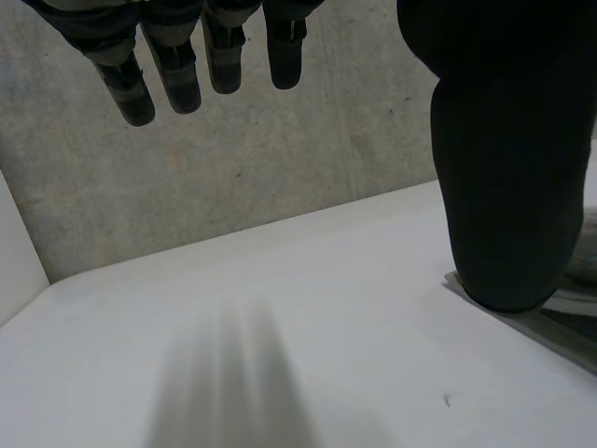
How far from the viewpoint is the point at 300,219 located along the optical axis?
664mm

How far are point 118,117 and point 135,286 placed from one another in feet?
0.937

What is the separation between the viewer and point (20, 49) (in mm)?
551

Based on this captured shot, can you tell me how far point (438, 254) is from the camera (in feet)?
1.318

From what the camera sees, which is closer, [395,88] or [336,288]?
[336,288]

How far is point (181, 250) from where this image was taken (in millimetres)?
639

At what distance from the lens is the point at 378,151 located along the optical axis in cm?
70.4

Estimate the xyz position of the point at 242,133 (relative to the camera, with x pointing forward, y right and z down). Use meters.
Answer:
(0.644, -0.101, -0.164)

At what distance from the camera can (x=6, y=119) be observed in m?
0.567

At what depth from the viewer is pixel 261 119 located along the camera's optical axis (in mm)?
646

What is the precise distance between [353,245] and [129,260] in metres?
0.408

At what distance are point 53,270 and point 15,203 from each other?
12.4 centimetres

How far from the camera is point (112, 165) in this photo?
2.008 ft

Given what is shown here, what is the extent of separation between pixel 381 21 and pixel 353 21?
0.053 metres

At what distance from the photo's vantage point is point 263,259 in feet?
1.666

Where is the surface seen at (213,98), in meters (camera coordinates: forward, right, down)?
(0.621, -0.147, -0.219)

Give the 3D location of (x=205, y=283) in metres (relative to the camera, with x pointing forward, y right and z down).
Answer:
(0.464, -0.119, 0.071)

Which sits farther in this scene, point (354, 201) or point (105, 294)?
point (354, 201)

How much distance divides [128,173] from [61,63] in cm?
18.9

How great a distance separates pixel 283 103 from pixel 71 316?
46.1 cm

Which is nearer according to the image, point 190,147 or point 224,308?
point 224,308
